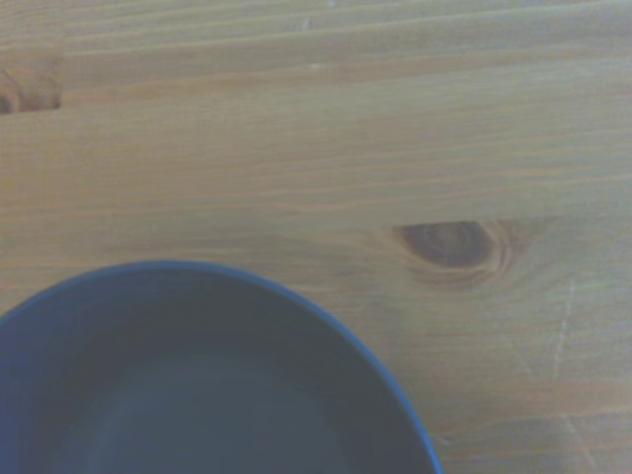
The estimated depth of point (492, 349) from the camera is 17.4 centimetres.
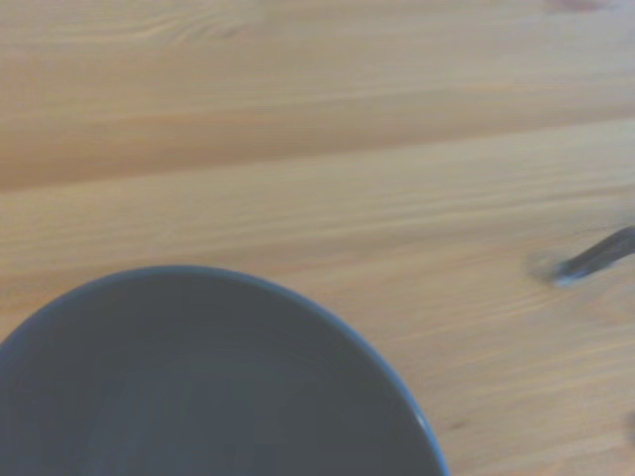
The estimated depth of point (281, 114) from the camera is 29.7 centimetres.
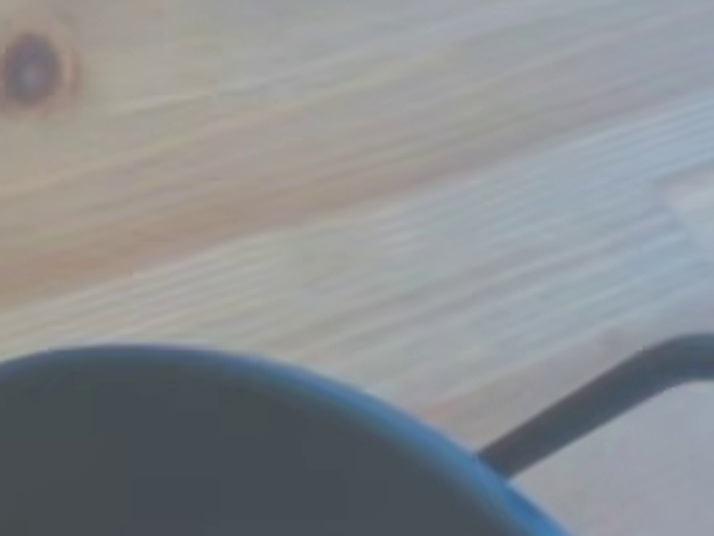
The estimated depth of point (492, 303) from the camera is 31.8 centimetres.
